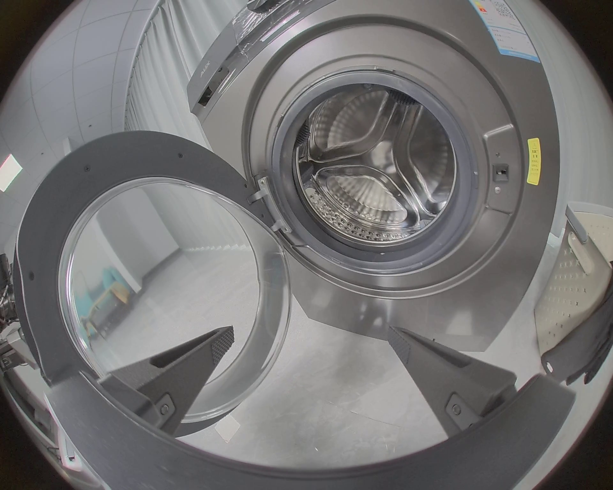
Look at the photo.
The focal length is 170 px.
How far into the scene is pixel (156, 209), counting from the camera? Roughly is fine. 244 centimeters
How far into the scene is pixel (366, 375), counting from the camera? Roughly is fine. 38 centimeters
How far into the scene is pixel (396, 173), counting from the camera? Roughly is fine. 42 centimeters
